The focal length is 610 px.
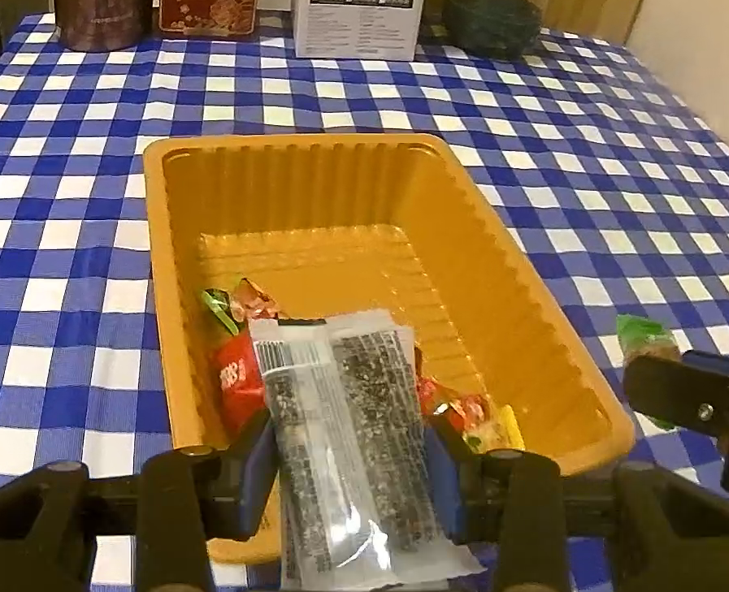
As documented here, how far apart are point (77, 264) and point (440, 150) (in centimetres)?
26.3

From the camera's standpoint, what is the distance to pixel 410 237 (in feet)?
1.454

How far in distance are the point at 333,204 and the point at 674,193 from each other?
36.2 centimetres

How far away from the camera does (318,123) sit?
534 mm

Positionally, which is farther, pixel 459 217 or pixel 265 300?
pixel 459 217

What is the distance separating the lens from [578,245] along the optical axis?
1.540ft

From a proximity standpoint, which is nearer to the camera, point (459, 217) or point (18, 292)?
point (18, 292)

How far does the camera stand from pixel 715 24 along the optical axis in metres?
0.646

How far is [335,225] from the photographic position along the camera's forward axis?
1.435 ft

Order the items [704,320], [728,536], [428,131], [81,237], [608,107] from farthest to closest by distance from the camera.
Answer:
1. [608,107]
2. [428,131]
3. [704,320]
4. [81,237]
5. [728,536]

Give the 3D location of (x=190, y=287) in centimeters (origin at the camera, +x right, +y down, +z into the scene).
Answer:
(-9.9, -0.5, 33.7)

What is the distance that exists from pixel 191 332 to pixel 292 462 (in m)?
0.167

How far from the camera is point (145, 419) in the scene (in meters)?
0.304

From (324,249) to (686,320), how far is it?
0.284 m

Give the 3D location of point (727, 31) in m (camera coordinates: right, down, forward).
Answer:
(0.472, -0.338, 0.629)

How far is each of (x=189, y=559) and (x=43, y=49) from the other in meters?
0.653

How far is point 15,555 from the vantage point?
6.2 centimetres

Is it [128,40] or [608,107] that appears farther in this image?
[608,107]

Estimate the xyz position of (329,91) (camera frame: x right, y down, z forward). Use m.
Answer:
(-0.034, -0.201, 0.575)

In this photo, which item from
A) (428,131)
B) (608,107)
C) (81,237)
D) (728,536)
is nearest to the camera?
(728,536)

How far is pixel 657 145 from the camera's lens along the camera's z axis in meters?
0.620

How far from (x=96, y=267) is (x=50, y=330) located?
2.27 inches

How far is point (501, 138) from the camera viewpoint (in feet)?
1.841
